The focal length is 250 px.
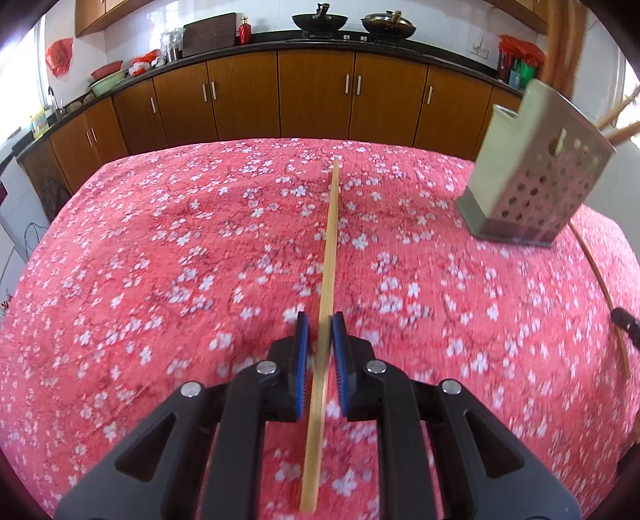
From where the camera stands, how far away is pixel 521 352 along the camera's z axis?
11.4cm

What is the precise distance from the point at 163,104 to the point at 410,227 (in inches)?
63.21

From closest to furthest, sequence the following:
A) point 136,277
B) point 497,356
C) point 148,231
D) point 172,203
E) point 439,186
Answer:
point 497,356, point 136,277, point 148,231, point 172,203, point 439,186

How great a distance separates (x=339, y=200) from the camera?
198 mm

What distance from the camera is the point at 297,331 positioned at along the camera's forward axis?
0.340 ft

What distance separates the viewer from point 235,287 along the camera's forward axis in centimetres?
14.3

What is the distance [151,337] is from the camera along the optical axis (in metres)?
0.117

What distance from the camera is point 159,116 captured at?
1.091 meters

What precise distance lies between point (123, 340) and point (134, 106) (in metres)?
1.726

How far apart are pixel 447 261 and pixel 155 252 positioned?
0.219 meters

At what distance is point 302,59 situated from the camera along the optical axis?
35.84 inches

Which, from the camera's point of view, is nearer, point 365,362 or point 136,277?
point 365,362

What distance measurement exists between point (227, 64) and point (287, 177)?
1246mm

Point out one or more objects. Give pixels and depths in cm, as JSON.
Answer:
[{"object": "chopstick", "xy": [328, 256], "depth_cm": 15.1}, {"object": "red floral tablecloth", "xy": [159, 248], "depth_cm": 16.1}]

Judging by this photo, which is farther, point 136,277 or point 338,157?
point 338,157

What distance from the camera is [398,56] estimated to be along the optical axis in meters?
0.854

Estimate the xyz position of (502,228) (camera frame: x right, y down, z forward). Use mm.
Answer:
(161, -29, 171)

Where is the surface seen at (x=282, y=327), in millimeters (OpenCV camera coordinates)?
(-20, 36, 129)
